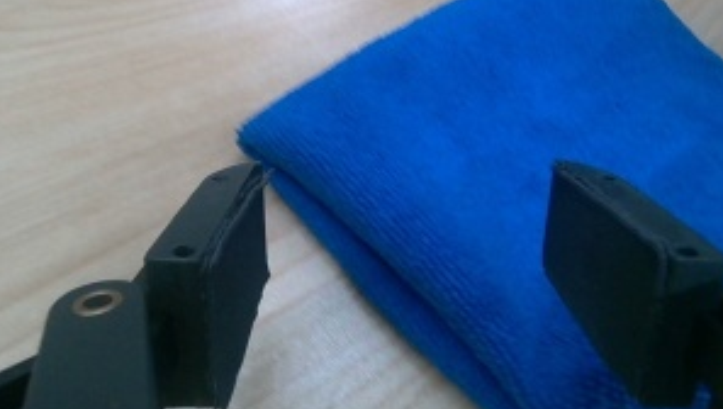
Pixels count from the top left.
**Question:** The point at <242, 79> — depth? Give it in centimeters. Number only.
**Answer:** 17.5

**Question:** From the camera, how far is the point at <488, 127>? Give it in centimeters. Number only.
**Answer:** 15.4

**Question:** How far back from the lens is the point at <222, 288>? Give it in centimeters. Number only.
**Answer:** 7.5

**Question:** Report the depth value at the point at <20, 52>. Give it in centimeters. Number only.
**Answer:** 17.0

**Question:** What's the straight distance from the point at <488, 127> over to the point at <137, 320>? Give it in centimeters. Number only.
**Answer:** 11.6

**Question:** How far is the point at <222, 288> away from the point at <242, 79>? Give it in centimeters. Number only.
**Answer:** 11.5

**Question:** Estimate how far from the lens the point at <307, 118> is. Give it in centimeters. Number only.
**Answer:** 14.3

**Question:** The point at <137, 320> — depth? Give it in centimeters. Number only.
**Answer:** 6.4

